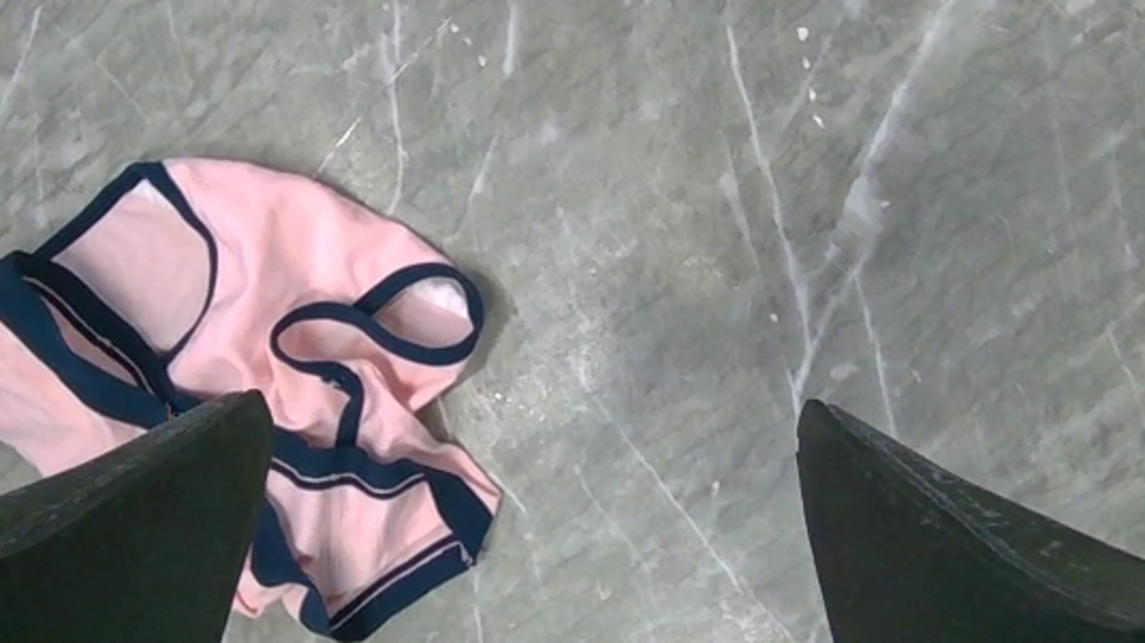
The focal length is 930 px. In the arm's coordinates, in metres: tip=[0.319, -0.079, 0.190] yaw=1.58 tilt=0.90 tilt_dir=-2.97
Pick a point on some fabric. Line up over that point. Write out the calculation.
Fabric: pixel (221, 283)
Going straight down, the gripper lands at: (652, 358)
Error right in the picture: about -0.158 m
Error up in the picture: about 0.025 m
Picture right, in the arm's axes = (cos(yaw), sin(yaw)) = (cos(1.58), sin(1.58)) = (-0.009, 1.000)
Picture up, in the arm's axes = (-sin(yaw), cos(yaw)) = (-1.000, -0.009)
Move = error right * picture right + error up * picture up = -0.158 * (-0.009, 1.000) + 0.025 * (-1.000, -0.009) = (-0.024, -0.158) m
Goal = tip + move = (0.319, -0.079) + (-0.024, -0.158) = (0.295, -0.237) m
Distance to move = sqrt((-0.024)^2 + (-0.158)^2) = 0.160 m
Lined up already (within 0.02 m)? 0.160 >= 0.02, so no
